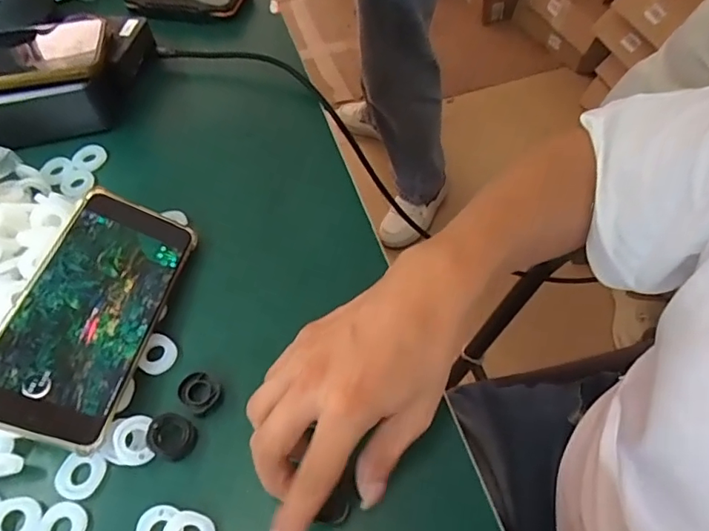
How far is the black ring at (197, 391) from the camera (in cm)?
32.7
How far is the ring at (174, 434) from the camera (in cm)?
31.0
